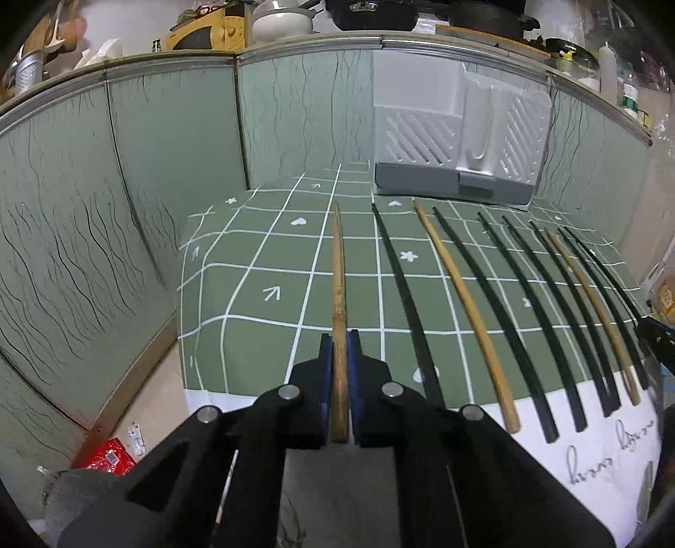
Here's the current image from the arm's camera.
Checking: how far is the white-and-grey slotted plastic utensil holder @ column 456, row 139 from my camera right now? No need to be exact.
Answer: 25 cm
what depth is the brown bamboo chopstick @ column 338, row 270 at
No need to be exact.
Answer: 18 cm
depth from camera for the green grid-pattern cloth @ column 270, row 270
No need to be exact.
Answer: 19 cm
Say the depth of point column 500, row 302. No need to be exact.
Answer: 16 cm
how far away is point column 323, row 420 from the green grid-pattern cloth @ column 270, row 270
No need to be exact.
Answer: 14 cm
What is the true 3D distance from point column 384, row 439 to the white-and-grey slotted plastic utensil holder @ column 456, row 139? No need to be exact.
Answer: 31 cm
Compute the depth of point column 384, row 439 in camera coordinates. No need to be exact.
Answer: 6 cm
